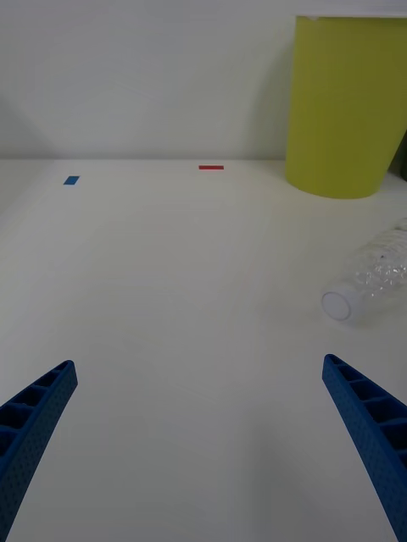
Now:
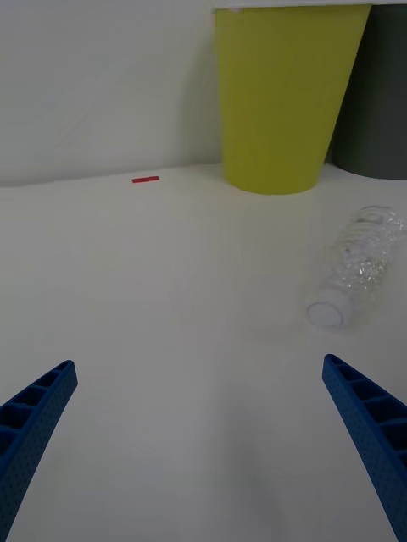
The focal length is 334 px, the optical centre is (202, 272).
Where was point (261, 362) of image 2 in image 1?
[269, 335]
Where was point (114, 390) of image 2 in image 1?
[142, 329]
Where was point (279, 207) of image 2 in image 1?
[329, 209]
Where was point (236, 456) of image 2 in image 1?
[226, 398]
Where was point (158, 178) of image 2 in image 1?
[222, 167]
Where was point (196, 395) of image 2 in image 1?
[206, 347]
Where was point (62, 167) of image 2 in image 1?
[141, 147]
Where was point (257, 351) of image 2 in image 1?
[268, 325]
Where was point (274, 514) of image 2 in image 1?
[243, 445]
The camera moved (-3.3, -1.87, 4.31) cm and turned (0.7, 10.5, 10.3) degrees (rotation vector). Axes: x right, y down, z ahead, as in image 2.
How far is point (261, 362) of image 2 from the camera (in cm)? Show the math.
Match in image 1: (269, 335)
Lens distortion: small
Corrected for the turn = (269, 335) rotated by (-0.7, -10.5, -10.3) degrees = (218, 330)
Shift in x = 218 - 261 = -43 px
Pixels from centre = 218 - 202 = 16 px
Depth = (focal length * move right - pixels from centre * move ahead) / shift = (334 * (-3.3) - 16 * 4.31) / (-43) = (-1102.2 - 68.96) / (-43) = -1171.16 / (-43) = 27.2 cm
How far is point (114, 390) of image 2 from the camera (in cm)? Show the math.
Match in image 1: (142, 329)
Lens distortion: small
Corrected for the turn = (142, 329) rotated by (-0.7, -10.5, -10.3) degrees = (88, 352)
Shift in y = 352 - 390 = -38 px
Pixels from centre = 352 - 272 = 80 px
Depth = (focal length * move down - pixels from centre * move ahead) / shift = (334 * (-1.87) - 80 * 4.31) / (-38) = (-624.58 - 344.8) / (-38) = -969.38 / (-38) = 25.5 cm
